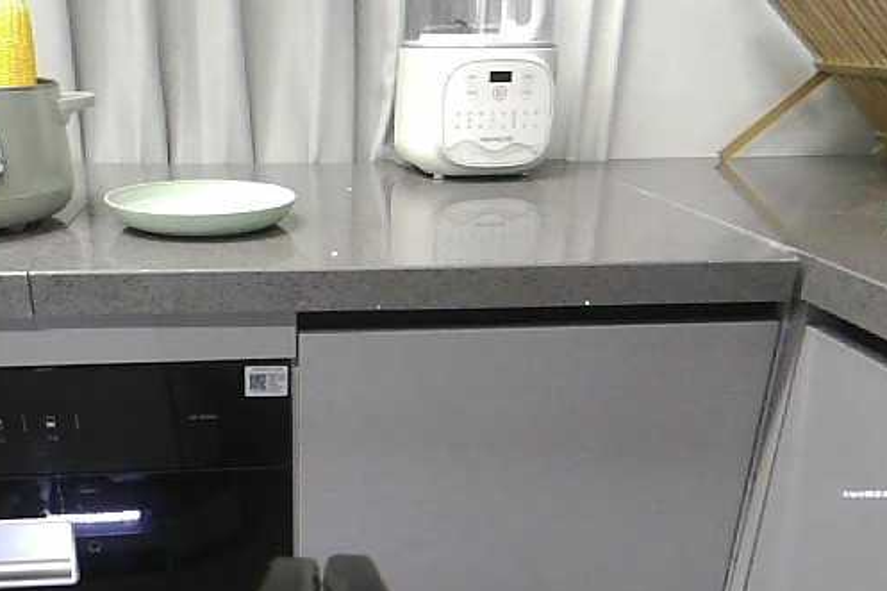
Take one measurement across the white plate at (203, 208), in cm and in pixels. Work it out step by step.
Actual size ~ 17.6 cm
Edge pixels: (109, 208), (290, 208)
Size in pixels = 290 - 109 = 181 px
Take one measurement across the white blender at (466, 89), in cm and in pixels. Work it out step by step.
Actual size ~ 21.2 cm
Edge pixels: (397, 89), (554, 89)
Size in pixels = 554 - 397 = 157 px
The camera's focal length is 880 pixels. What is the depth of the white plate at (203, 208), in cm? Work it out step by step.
Depth = focal length * actual size / size in pixels = 880 * 17.6 / 181 = 85.6 cm
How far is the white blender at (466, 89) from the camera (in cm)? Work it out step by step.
Depth = focal length * actual size / size in pixels = 880 * 21.2 / 157 = 118.8 cm
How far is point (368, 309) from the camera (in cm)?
78.4
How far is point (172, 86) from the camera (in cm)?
131.4
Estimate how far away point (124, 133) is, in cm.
132.9
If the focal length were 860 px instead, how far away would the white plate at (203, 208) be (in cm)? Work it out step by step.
Depth = focal length * actual size / size in pixels = 860 * 17.6 / 181 = 83.6 cm
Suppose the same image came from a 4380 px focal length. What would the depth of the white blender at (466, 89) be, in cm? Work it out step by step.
Depth = focal length * actual size / size in pixels = 4380 * 21.2 / 157 = 591.4 cm
